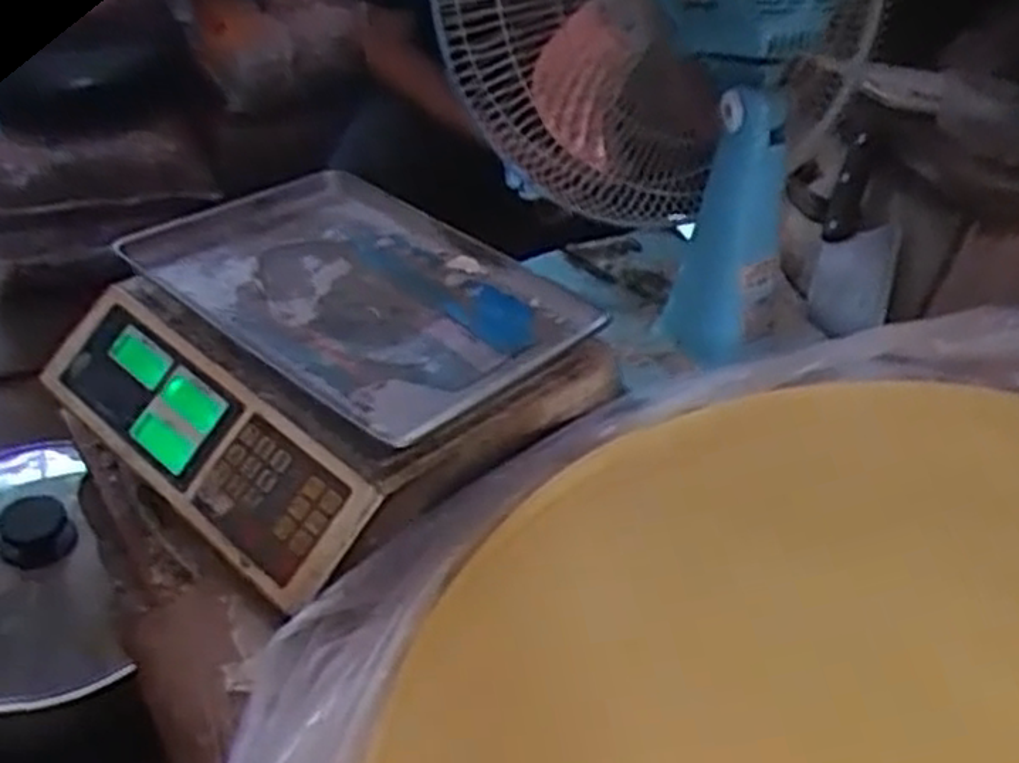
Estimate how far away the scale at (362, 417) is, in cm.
78.1
